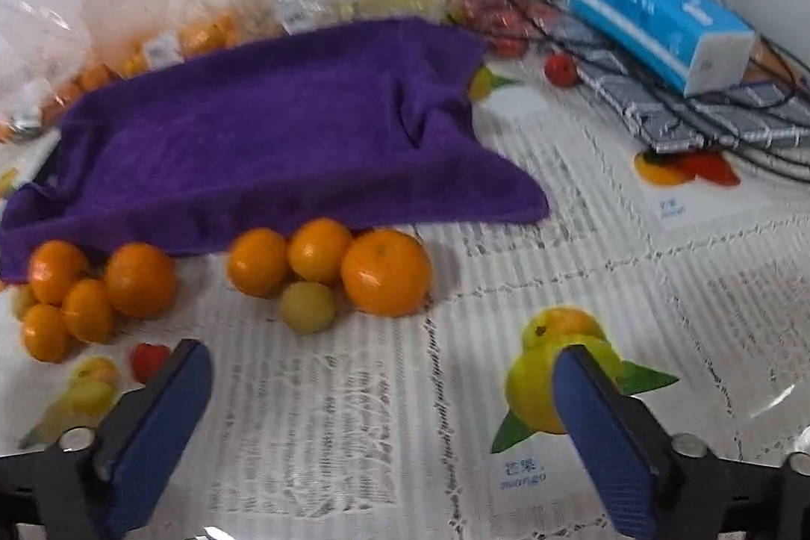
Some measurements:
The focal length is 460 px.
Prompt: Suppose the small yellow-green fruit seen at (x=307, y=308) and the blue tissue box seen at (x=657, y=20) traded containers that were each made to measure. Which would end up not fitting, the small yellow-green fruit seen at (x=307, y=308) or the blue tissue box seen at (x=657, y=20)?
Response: the blue tissue box

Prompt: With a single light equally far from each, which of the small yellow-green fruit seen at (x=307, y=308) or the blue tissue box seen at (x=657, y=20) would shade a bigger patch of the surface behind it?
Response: the blue tissue box

